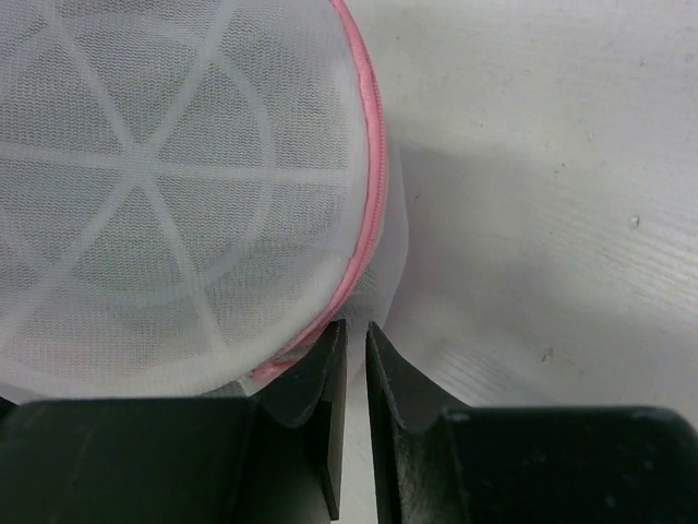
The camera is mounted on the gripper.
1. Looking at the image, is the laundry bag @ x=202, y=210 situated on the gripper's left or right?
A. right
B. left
B
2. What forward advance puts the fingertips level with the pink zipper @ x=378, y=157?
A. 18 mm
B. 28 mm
B
